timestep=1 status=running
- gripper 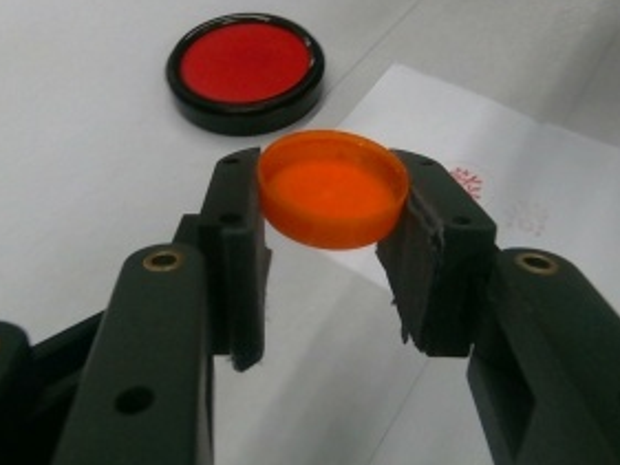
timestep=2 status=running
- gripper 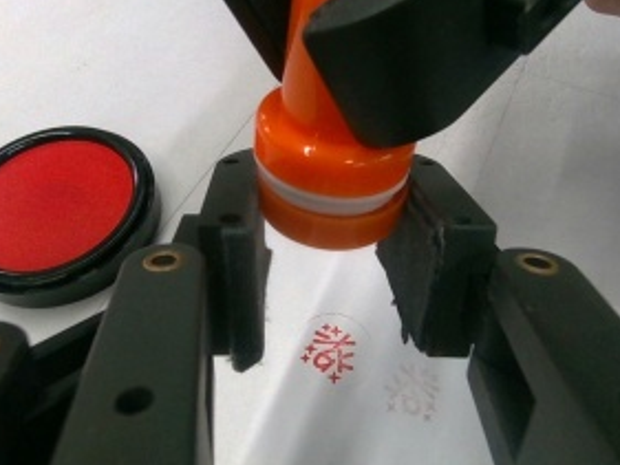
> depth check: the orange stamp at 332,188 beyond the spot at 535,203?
Nope.
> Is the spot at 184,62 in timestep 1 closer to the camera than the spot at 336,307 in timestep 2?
Nope.
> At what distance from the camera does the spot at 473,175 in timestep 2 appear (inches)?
About 7.2 inches.
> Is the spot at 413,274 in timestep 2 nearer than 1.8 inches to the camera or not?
Nope.
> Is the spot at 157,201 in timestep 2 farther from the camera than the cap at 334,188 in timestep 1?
Yep.
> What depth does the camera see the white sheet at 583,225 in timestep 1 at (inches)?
About 6.9 inches.
